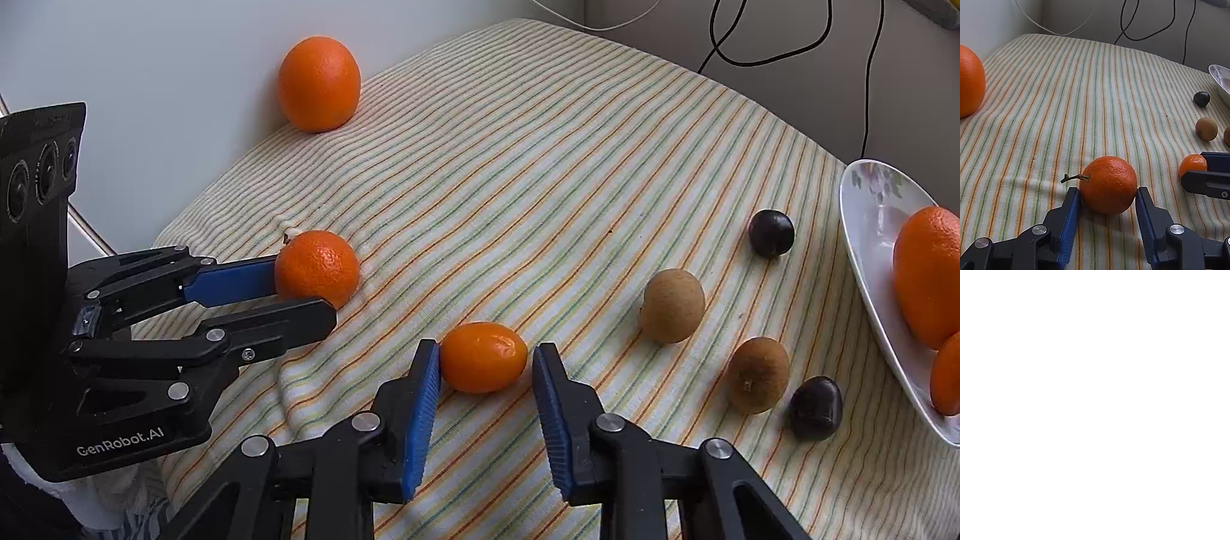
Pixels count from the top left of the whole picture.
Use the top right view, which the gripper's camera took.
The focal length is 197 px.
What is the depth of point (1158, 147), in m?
0.177
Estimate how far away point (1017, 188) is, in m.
0.119
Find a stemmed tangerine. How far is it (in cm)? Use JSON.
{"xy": [1110, 184], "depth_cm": 10.7}
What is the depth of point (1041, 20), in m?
0.414
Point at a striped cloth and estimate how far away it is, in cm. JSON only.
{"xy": [1048, 108], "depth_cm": 18.3}
